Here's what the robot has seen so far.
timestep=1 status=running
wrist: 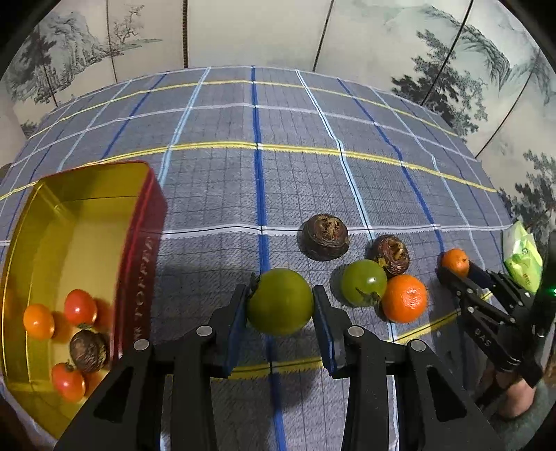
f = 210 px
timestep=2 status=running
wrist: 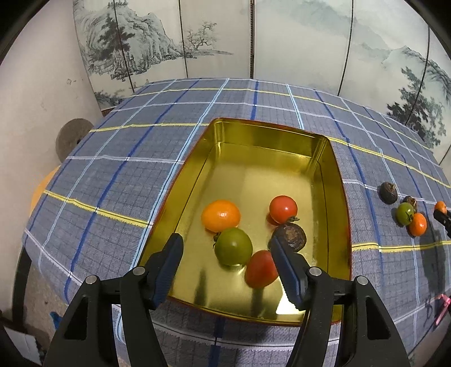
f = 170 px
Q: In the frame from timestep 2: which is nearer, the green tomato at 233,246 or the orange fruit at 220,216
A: The green tomato
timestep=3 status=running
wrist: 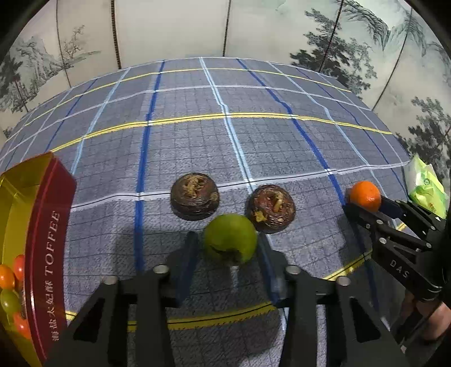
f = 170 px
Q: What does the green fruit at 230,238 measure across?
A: Roughly 3.5 centimeters
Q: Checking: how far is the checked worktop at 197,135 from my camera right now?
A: Roughly 19.3 centimeters
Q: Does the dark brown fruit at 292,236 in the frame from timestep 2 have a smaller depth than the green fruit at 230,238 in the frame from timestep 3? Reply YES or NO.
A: NO
